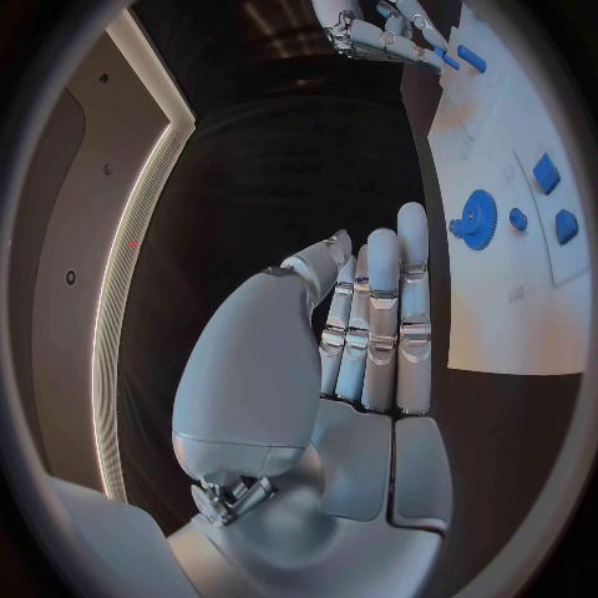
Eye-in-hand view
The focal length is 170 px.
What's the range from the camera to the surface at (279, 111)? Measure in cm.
about 85.0 cm
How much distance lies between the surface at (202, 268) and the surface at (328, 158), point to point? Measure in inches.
about 30.9 in
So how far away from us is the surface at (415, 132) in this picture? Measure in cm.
about 29.9 cm
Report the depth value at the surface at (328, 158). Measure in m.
about 0.728 m
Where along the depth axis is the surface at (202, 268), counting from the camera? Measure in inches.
about 31.3 in
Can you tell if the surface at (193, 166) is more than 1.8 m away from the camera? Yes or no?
no
